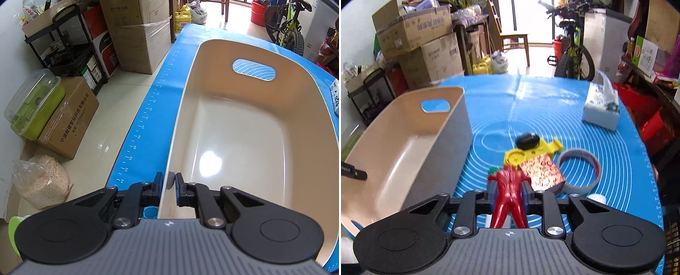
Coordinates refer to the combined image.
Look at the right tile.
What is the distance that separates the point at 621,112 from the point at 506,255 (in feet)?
1.546

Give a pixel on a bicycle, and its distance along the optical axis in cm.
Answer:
(572, 50), 74.7 cm

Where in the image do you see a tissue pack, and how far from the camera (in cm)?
(602,110), 29.7 cm

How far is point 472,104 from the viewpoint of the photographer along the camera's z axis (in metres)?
0.426

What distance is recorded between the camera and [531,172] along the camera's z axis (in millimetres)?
226

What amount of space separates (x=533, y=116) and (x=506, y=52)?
216.4 cm

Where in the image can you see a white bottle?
(597,197)

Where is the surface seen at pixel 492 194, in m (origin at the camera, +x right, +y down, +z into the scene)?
(-0.011, 0.031, 0.103)

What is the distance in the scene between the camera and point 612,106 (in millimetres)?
292

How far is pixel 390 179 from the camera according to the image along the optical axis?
10.62 inches

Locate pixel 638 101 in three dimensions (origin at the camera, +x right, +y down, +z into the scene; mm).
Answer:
(794, -293, 698)

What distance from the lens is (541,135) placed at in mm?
323

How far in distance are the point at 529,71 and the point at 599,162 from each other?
1.641m

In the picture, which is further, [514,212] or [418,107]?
[418,107]

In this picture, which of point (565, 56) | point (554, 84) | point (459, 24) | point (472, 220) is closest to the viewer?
point (472, 220)

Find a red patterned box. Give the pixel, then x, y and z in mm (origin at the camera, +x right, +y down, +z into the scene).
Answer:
(542, 171), at (49, 33, 225)

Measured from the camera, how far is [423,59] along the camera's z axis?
2.288ft

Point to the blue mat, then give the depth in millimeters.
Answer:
(548, 110), 378 millimeters

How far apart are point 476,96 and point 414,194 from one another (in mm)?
374

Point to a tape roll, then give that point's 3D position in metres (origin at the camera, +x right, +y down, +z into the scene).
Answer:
(579, 169), at (0.125, 0.036, 0.260)

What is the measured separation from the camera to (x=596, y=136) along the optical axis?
0.309 meters

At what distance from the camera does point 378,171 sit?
24.4 cm

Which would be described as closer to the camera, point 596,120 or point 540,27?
point 596,120
